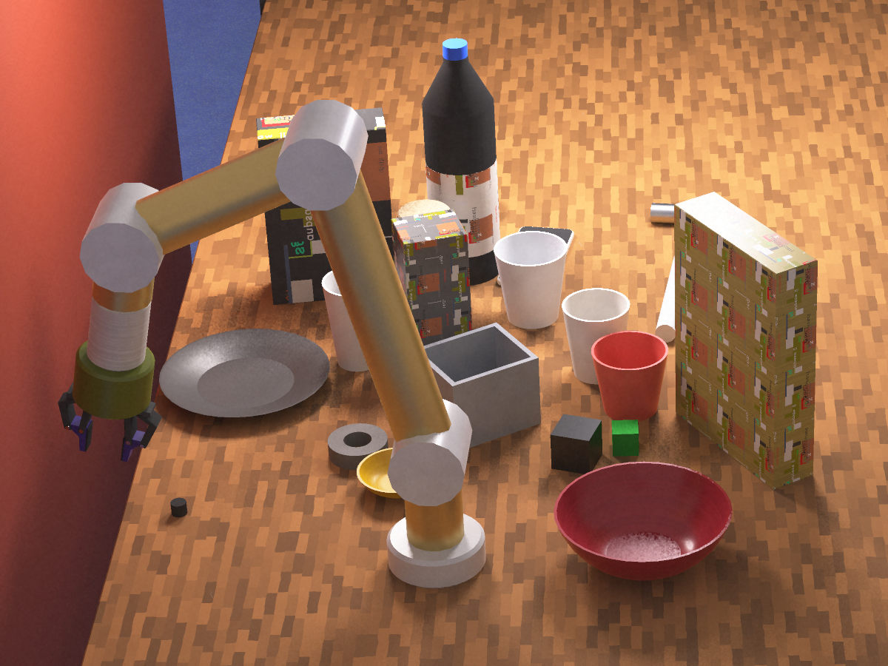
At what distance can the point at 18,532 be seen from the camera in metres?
3.200

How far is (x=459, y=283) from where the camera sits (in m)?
3.128

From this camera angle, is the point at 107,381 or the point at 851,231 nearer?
the point at 107,381

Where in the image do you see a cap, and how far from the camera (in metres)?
(178, 507), 2.966 metres

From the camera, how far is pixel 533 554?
9.443 ft

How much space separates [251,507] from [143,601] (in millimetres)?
198

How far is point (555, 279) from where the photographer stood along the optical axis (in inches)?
128.16

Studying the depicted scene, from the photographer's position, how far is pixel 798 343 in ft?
9.462

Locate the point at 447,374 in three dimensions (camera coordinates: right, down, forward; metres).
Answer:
(0.004, 0.048, 3.120)

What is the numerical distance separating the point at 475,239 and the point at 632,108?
1.762 ft

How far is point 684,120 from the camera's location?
376.1cm

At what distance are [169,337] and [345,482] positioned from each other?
1.279m

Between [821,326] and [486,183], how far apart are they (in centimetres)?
44.4

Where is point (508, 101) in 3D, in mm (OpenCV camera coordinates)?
(92, -329, 3843)

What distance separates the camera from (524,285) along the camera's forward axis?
127.85 inches

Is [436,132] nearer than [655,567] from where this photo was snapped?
No

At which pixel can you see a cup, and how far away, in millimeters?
[630,373], 3047 millimeters

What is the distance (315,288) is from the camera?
11.036 ft

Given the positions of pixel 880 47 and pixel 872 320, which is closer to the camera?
pixel 872 320
